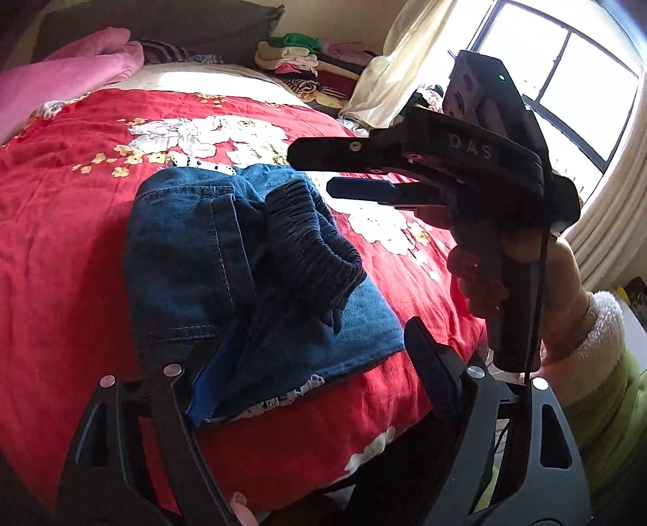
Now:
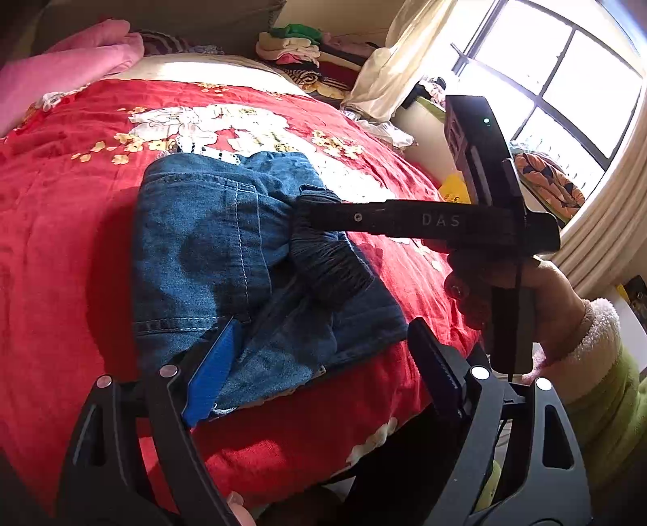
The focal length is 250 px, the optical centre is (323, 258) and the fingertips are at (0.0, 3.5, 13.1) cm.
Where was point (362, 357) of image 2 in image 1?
[359, 368]
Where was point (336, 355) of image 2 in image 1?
[334, 366]
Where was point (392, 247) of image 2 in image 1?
[390, 259]
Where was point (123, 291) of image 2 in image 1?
[122, 304]
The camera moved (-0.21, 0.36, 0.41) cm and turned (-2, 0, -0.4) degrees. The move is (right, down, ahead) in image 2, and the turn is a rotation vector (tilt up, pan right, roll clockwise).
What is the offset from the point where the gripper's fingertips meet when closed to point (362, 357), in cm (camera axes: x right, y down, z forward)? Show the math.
In image 1: (359, 368)
Lens distortion: small
Without the rotation = (359, 368) rotated by (2, 0, 0.4) degrees = (358, 358)
Shift in x = 358 - 362 = -4 px, too small to triangulate
Depth ≈ 15.9 cm
Right of the camera ≈ 2.7 cm
Down from the camera ≈ 6.8 cm
Offset = (right, down, depth) - fingertips = (2.7, 6.8, 15.9) - (0.0, 3.5, 13.1) = (2.7, 3.3, 2.8) cm
Between the fingers? no
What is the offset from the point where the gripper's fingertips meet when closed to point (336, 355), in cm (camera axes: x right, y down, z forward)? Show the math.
In image 1: (334, 366)
Lens distortion: small
Without the rotation = (334, 366) rotated by (2, 0, 0.4) degrees = (333, 356)
Shift in x = 333 - 336 = -3 px, too small to triangulate
Depth ≈ 15.1 cm
Right of the camera ≈ 0.9 cm
Down from the camera ≈ 6.2 cm
Offset = (right, down, depth) - fingertips = (0.9, 6.2, 15.1) - (0.0, 3.5, 13.1) = (0.9, 2.7, 2.0) cm
Between the fingers? no
